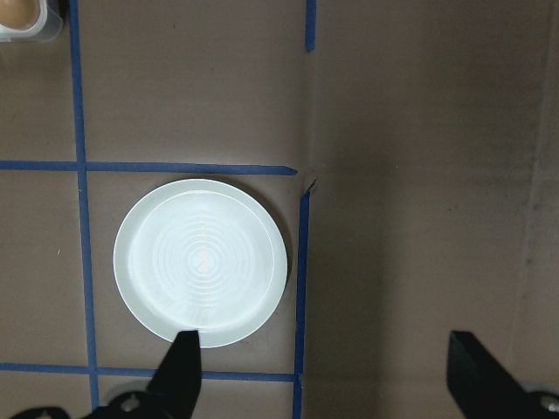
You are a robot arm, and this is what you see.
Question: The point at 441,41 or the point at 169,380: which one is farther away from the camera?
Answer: point at 441,41

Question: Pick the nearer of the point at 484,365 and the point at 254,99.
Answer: point at 484,365

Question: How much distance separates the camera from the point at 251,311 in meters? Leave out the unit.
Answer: 0.441

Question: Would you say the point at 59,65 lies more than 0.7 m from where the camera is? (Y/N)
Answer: N.

